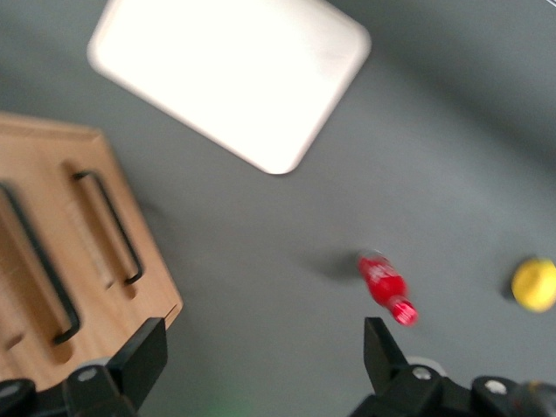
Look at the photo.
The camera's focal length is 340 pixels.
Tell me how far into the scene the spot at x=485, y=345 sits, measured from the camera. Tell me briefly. About 606 mm.
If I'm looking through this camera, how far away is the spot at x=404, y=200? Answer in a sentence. Its depth is about 571 mm.
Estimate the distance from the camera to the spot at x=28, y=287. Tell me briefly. Estimated at 336 mm.
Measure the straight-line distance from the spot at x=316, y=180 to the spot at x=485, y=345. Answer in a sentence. That's roughly 435 mm.
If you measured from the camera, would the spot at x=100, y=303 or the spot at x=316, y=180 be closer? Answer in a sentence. I'd say the spot at x=100, y=303.
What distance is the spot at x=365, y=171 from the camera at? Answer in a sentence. It's 566 mm away.
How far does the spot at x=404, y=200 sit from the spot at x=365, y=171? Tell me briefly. About 83 mm, straight-line.
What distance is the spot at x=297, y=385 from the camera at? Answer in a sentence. Its depth is about 638 mm.
